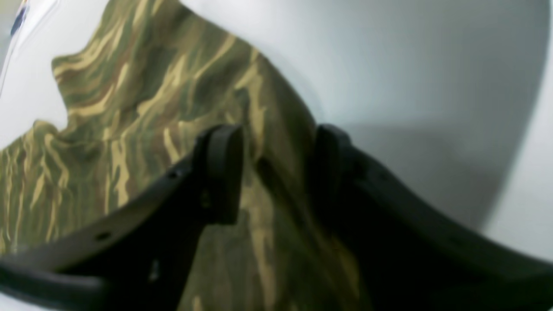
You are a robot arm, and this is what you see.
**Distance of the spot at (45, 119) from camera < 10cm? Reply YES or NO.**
NO

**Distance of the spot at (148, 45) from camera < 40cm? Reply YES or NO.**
YES

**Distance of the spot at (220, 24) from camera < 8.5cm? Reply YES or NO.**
NO

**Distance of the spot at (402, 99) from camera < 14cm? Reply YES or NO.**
YES

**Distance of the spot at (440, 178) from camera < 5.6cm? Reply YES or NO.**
NO

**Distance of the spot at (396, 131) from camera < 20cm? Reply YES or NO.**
YES

